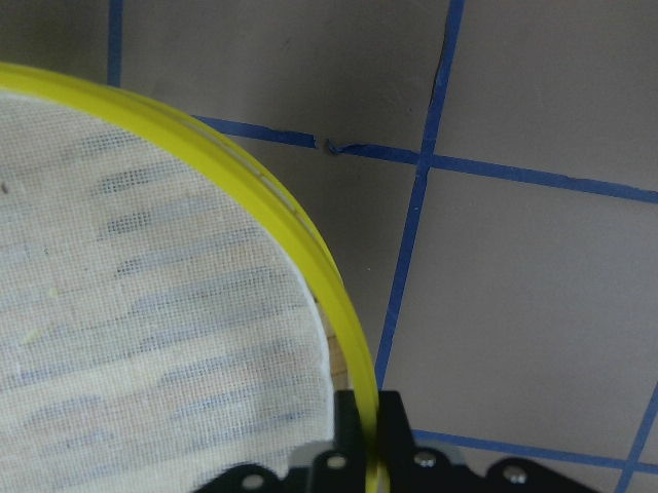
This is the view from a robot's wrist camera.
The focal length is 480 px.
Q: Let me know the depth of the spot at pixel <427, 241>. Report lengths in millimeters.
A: around 377 mm
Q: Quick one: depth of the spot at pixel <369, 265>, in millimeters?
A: around 384 mm
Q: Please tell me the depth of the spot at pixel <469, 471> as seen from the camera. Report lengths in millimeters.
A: around 114 mm
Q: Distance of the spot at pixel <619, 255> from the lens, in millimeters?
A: around 375 mm
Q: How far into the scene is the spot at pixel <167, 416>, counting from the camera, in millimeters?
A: around 174 mm
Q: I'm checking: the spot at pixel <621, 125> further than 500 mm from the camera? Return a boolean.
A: false
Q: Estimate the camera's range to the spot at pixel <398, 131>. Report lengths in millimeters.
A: around 356 mm
